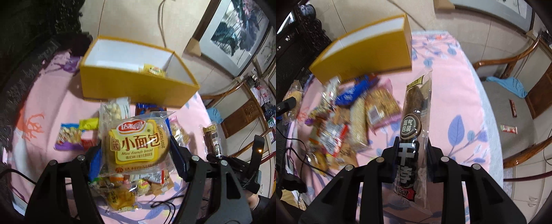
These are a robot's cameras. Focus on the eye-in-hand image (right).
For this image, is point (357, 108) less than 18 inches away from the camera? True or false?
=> True.
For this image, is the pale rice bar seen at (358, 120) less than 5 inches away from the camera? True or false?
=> False.
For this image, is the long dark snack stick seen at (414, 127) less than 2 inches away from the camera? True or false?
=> False.
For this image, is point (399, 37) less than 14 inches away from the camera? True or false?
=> True.
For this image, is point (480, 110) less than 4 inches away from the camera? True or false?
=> False.
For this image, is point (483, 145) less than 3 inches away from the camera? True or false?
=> False.
